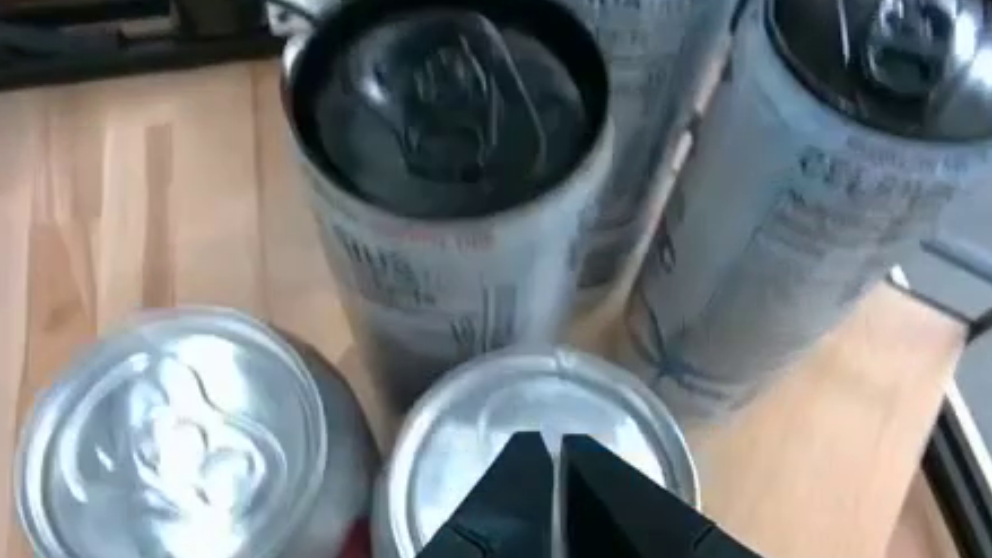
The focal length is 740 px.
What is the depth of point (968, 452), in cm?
39.5
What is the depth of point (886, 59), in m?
0.127
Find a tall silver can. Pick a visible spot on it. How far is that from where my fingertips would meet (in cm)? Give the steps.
Where the fingertips would meet: pixel (570, 470), depth ≈ 10.9 cm
Tall silver can: pixel (898, 48), depth ≈ 12.7 cm
Ahead = object depth − fingertip depth = 12.7 − 10.9 = 1.8 cm
Right of the fingertips ≈ 5.9 cm
Down from the fingertips ≈ -7.0 cm
Straight-line distance = √(ahead² + right² + down²) = √(1.8² + 5.9² + (-7.0)²) = 9.3 cm
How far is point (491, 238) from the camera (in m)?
0.119
